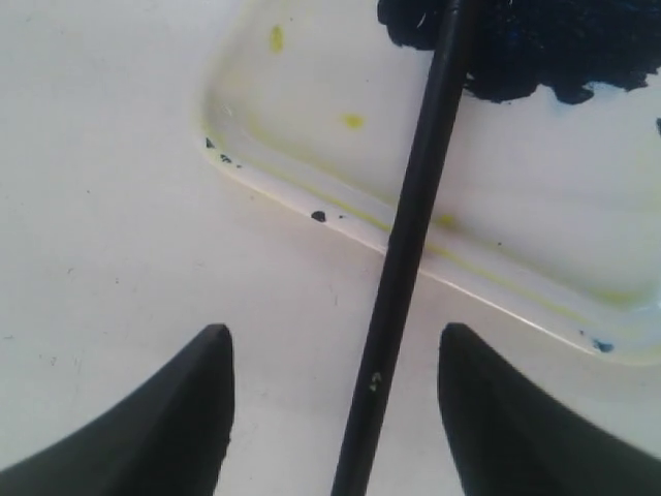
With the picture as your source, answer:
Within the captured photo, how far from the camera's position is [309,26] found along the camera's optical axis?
0.20 m

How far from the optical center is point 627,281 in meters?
0.17

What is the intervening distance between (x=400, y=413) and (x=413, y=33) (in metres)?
0.14

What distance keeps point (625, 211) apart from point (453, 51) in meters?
0.08

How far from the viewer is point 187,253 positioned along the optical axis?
18.9 centimetres

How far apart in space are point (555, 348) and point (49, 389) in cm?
17.6

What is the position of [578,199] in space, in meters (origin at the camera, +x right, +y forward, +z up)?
(0.088, 0.180, 0.009)

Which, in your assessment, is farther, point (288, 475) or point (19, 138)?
point (19, 138)

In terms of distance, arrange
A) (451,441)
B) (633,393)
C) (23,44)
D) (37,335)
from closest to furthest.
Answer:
(451,441), (633,393), (37,335), (23,44)

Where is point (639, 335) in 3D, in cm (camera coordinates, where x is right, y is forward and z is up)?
(9.9, 16.4, -3.5)

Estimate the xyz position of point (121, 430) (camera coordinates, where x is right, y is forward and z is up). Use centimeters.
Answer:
(-3.0, 7.4, -3.0)

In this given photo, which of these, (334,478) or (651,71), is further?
(651,71)

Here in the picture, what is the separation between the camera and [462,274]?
0.17 m

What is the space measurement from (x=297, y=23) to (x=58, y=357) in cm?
15.5

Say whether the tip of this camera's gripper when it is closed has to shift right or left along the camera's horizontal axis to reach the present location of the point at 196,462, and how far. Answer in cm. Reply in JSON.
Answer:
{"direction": "left", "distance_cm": 2.5}

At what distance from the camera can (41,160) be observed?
0.20 metres

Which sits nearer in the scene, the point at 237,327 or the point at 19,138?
the point at 237,327

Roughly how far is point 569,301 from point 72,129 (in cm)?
19.4

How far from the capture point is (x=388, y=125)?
0.627ft

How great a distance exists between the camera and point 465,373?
0.320ft

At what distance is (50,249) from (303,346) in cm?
10.3

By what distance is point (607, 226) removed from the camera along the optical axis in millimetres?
177

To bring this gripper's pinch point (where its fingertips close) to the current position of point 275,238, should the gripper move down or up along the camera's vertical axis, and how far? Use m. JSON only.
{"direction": "up", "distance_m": 0.027}

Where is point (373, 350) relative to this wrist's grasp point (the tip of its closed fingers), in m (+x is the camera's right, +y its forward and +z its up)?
(0.012, 0.038, -0.007)

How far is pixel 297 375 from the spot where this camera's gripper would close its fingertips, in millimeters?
61

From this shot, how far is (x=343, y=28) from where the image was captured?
0.663ft

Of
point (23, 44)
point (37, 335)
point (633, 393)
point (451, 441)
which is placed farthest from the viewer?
point (23, 44)
